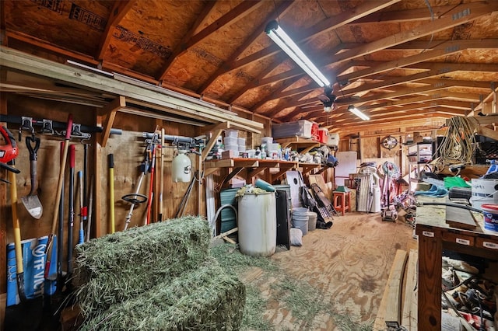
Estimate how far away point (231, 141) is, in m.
3.096
